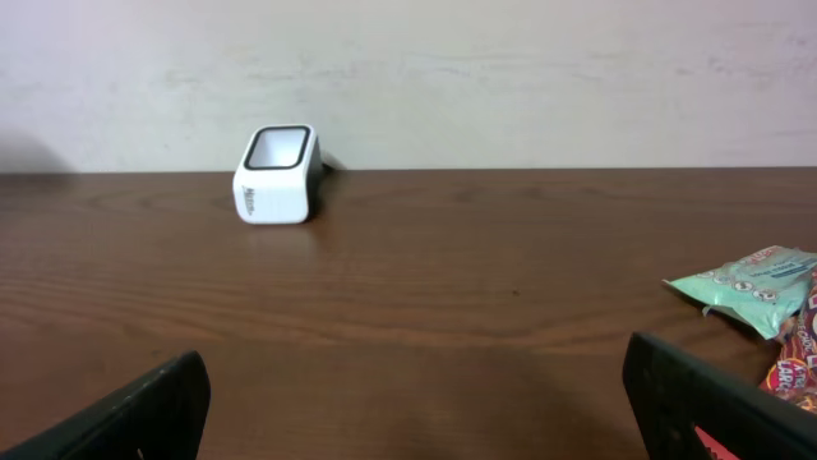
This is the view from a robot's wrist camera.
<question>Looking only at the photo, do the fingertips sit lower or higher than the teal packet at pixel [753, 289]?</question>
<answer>lower</answer>
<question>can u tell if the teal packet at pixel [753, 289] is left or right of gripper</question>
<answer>right</answer>
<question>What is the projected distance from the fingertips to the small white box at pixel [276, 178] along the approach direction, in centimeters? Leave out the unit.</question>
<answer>38.4</answer>
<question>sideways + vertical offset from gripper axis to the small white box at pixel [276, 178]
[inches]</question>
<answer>left 5.9, down 2.9</answer>
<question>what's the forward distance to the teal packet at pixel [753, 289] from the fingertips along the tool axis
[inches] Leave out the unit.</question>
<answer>7.7</answer>
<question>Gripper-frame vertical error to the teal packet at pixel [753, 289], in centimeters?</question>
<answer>down 10.1</answer>
